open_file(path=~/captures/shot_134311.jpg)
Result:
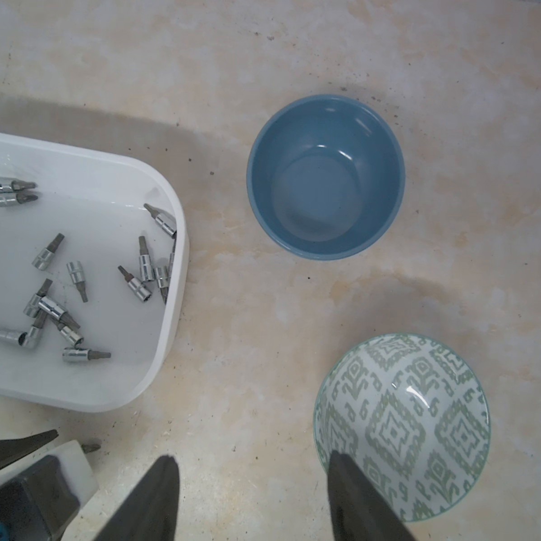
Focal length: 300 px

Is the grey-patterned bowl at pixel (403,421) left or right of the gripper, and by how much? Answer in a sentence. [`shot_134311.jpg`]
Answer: To be in line with the grey-patterned bowl at pixel (403,421), the fingertips should slide 12 cm to the right.
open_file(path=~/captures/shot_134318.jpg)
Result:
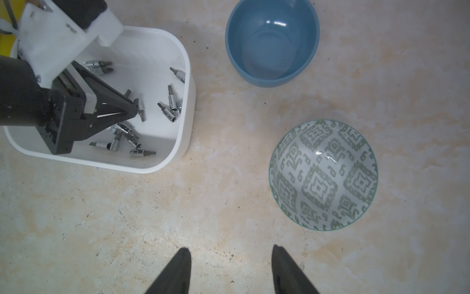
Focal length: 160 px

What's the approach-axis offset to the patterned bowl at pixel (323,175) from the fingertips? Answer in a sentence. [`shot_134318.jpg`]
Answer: Counting only the direction the gripper points, the patterned bowl at pixel (323,175) is ahead of the jaw tips by 13 cm.
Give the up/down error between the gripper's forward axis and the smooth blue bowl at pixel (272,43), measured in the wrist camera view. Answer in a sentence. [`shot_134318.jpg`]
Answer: In the end effector frame, the vertical misalignment between the approach axis and the smooth blue bowl at pixel (272,43) is 12 cm up.
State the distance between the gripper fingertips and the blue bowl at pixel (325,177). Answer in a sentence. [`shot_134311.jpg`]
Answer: The blue bowl at pixel (325,177) lies roughly 22 cm from the fingertips.
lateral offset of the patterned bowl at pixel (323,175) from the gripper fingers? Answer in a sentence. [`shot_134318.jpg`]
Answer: The side-to-side move that centers the gripper on the patterned bowl at pixel (323,175) is 12 cm to the right.
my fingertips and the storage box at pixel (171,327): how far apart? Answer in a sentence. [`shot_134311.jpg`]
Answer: The separation between the fingertips and the storage box at pixel (171,327) measures 13 cm.
